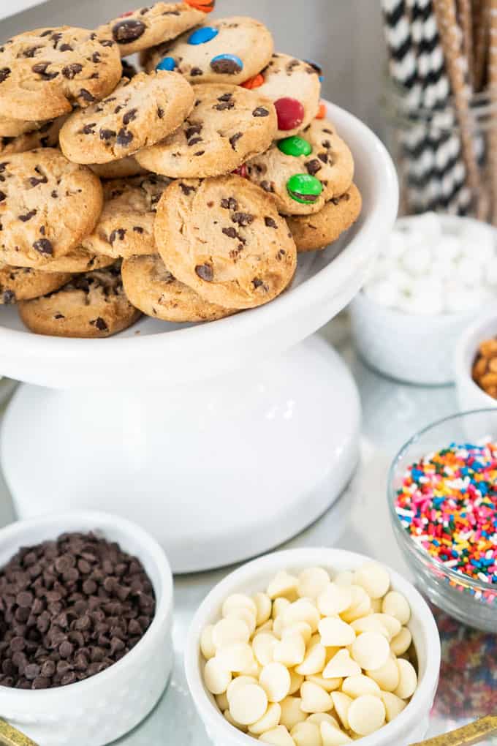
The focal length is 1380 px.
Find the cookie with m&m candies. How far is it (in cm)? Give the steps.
Pixel: (217, 52)
Opposite edges: (145, 63), (273, 43)
Size in the image = sqrt((273 - 145)^2 + (63 - 43)^2) = 130 px
Actual size ≈ 5.7 cm
Depth = focal length * actual size / size in the image = 1380 * 5.7 / 130 = 60.5 cm
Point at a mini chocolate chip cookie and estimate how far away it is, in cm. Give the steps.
Pixel: (225, 240)
Opposite edges: (164, 193), (284, 287)
Size in the image = sqrt((284 - 164)^2 + (287 - 193)^2) = 152 px
Actual size ≈ 6.3 cm
Depth = focal length * actual size / size in the image = 1380 * 6.3 / 152 = 57.2 cm
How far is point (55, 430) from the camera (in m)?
0.67
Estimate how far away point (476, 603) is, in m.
0.61
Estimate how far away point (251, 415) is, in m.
0.67
